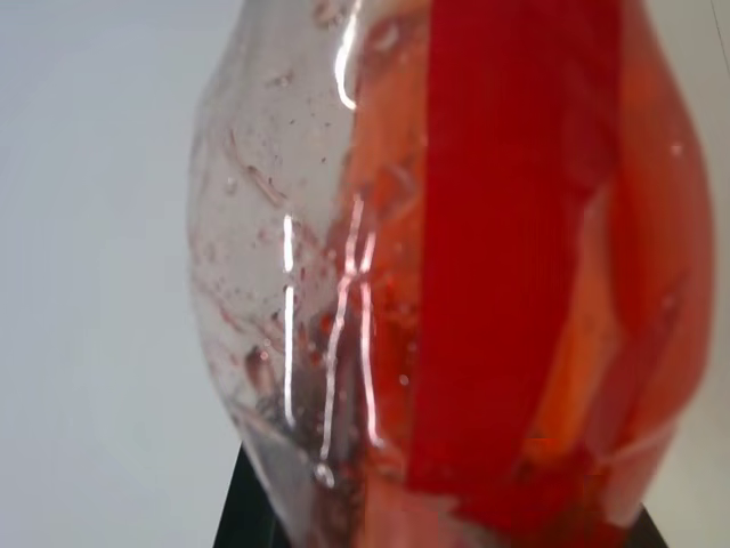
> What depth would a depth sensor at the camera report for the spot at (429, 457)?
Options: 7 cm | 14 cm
7 cm
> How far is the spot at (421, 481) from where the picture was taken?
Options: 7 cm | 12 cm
7 cm
